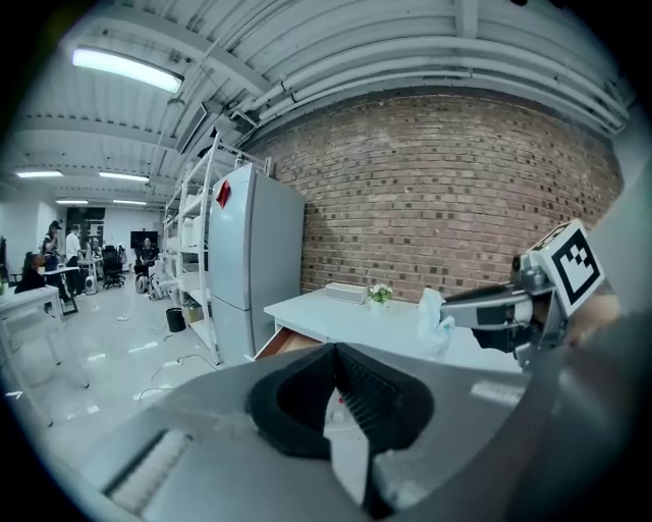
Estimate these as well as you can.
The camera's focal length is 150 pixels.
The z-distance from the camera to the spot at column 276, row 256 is 39 in.
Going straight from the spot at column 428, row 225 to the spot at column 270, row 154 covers 69 in.
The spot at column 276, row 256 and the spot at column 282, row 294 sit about 11 in from each other.
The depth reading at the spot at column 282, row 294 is 43 in.
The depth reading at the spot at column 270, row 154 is 58 in.
